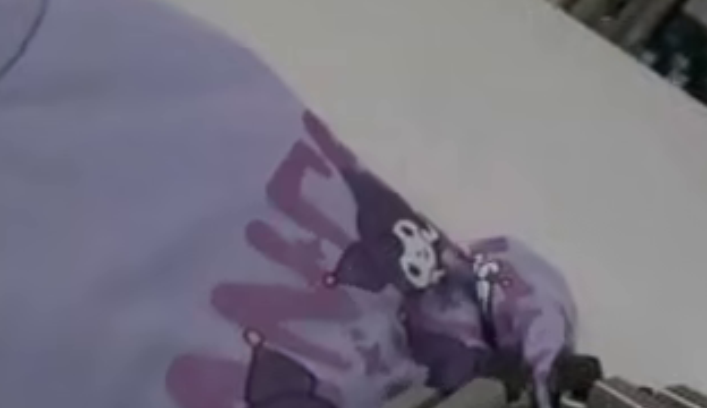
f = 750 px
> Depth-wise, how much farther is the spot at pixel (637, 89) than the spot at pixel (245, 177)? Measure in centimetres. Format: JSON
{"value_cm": 20.3}
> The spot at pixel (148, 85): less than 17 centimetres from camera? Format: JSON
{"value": false}
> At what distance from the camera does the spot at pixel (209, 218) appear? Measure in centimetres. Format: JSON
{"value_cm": 27.8}
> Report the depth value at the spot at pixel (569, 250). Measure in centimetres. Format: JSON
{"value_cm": 33.8}
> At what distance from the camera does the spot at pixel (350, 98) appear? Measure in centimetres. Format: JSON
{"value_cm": 33.8}
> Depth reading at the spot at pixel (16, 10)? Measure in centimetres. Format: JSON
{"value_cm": 28.3}
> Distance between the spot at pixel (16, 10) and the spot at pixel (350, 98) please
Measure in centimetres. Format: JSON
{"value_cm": 12.9}
